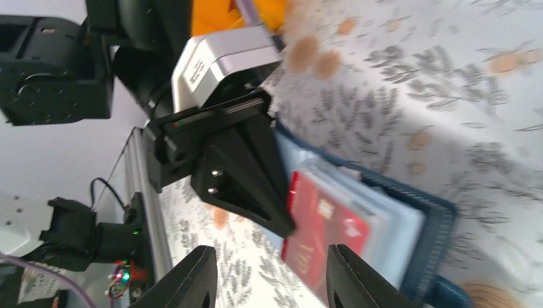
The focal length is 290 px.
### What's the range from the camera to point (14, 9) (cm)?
Estimated at 47.9 cm.

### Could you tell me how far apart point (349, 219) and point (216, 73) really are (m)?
I get 0.098 m.

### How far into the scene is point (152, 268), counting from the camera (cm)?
That's 42.7 cm.

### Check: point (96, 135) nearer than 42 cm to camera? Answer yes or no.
no

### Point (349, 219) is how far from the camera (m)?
About 0.147 m from the camera.

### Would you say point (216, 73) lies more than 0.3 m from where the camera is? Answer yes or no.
no

